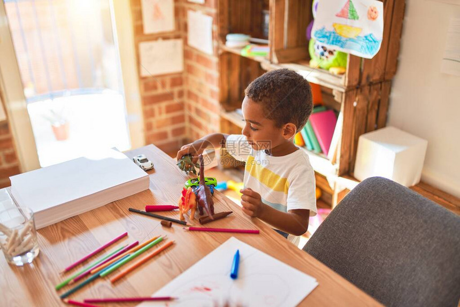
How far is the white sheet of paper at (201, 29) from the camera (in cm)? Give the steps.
Opposite edges: (200, 11), (200, 51)
Physical size across the view ≈ 23.4 cm
Apparent size = 51 - 11 = 40 px
Focal length ≈ 400 px
Depth = focal length * physical size / apparent size = 400 * 23.4 / 40 = 234.0 cm
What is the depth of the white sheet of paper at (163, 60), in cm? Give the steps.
Opposite edges: (139, 57), (183, 57)
Physical size across the view ≈ 28.4 cm
Apparent size = 183 - 139 = 44 px
Depth = focal length * physical size / apparent size = 400 * 28.4 / 44 = 258.2 cm
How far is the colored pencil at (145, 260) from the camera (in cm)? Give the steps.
Opposite edges: (110, 282), (173, 240)
Physical size across the view ≈ 15.5 cm
Apparent size = sqrt((173 - 110)^2 + (282 - 240)^2) = 76 px
Depth = focal length * physical size / apparent size = 400 * 15.5 / 76 = 81.6 cm
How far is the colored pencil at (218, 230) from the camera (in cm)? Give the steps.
Opposite edges: (186, 228), (259, 232)
Physical size across the view ≈ 16.9 cm
Apparent size = sqrt((259 - 186)^2 + (232 - 228)^2) = 73 px
Depth = focal length * physical size / apparent size = 400 * 16.9 / 73 = 92.6 cm
